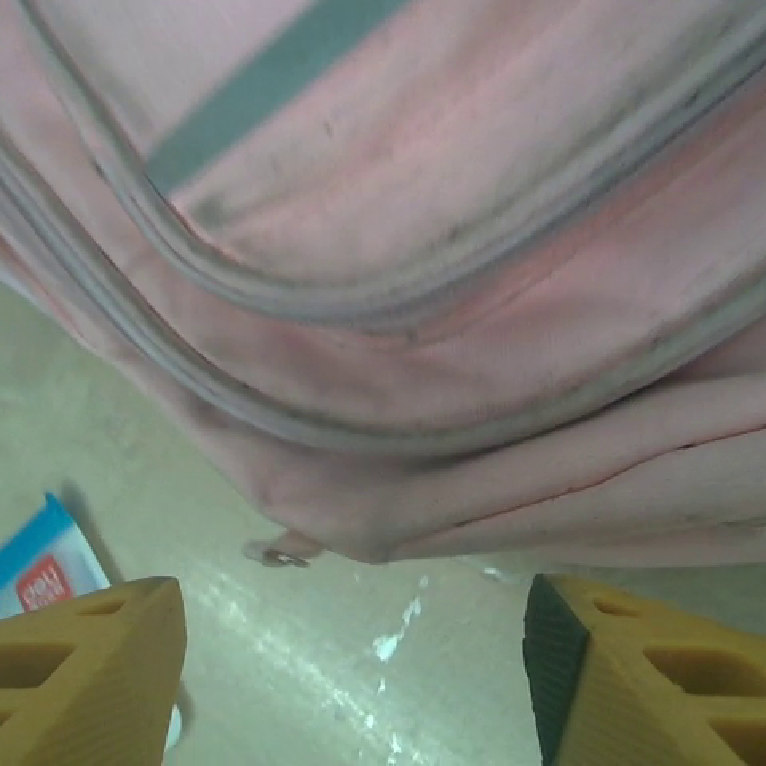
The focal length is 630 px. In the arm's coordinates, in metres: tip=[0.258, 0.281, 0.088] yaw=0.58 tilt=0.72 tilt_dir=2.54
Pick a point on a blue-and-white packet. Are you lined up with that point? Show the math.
Blue-and-white packet: at (15, 583)
Where the gripper would land, going straight down: (450, 561)
Error right in the image ~ -0.144 m
Error up in the image ~ -0.012 m
Image right, in the arm's axes = (cos(yaw), sin(yaw)) = (cos(0.58), sin(0.58)) = (0.836, 0.548)
Image up, in the arm's axes = (-sin(yaw), cos(yaw)) = (-0.548, 0.836)
Move = error right * image right + error up * image up = -0.144 * (0.836, 0.548) + (-0.012) * (-0.548, 0.836) = (-0.114, -0.089) m
Target = tip + move = (0.258, 0.281) + (-0.114, -0.089) = (0.144, 0.192) m
Length of the move = sqrt((-0.114)**2 + (-0.089)**2) = 0.145 m
Lined up (within 0.02 m)? 0.145 >= 0.02, so no
